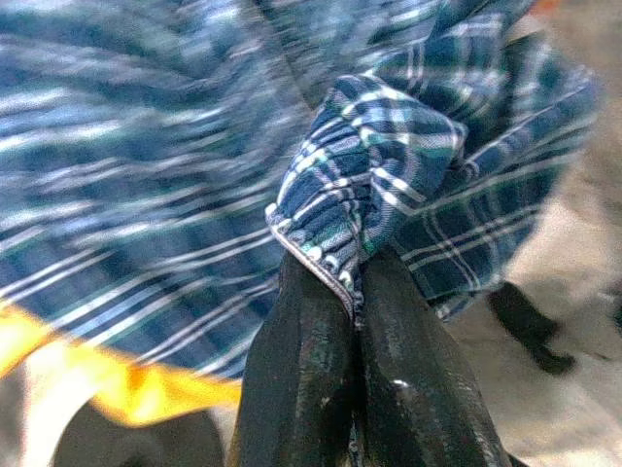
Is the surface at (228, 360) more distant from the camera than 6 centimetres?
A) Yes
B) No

A

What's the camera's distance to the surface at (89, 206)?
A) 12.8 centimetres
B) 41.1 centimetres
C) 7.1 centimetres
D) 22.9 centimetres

A

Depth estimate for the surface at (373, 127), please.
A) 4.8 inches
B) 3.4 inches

B

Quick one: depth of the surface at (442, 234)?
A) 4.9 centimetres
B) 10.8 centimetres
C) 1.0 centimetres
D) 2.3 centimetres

B

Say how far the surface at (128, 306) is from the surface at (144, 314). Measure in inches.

0.2 inches

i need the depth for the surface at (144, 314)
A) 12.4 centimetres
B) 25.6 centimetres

A

